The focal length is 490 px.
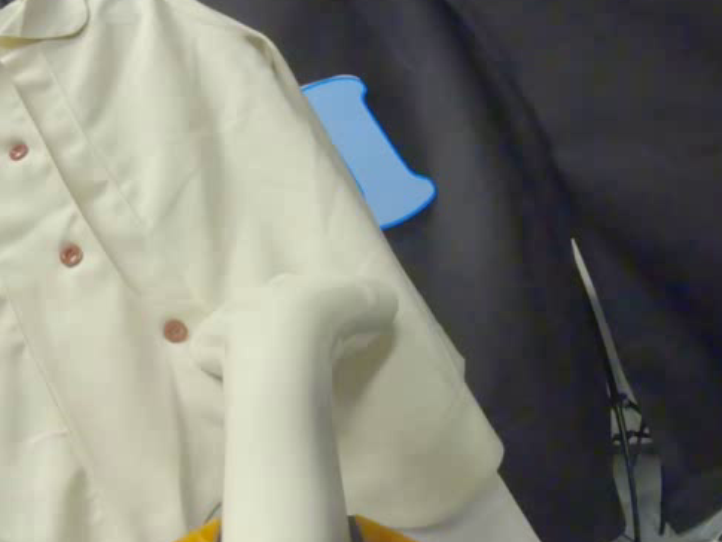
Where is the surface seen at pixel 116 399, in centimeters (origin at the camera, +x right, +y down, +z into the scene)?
(-12.6, 7.5, 22.2)

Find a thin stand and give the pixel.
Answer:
[630, 466]

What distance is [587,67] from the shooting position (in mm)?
780

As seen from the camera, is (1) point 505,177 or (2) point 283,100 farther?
(1) point 505,177

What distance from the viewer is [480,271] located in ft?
2.473

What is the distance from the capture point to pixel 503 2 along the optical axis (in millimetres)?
849

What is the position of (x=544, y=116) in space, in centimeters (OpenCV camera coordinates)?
(36.2, -34.8, 86.6)

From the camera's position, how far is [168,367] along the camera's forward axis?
241 millimetres

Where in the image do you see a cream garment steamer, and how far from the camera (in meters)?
(285, 462), 0.121 meters

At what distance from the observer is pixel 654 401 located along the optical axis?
90.2 centimetres

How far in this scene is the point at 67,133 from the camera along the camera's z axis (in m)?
0.271

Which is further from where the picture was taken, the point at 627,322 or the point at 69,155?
the point at 627,322

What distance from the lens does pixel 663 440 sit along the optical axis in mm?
909

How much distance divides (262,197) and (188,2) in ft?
0.809

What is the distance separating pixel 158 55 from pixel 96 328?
9.44 inches

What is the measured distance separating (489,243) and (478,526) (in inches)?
22.37

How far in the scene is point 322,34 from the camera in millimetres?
815

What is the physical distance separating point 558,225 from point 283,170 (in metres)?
0.702

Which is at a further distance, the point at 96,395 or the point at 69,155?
the point at 69,155
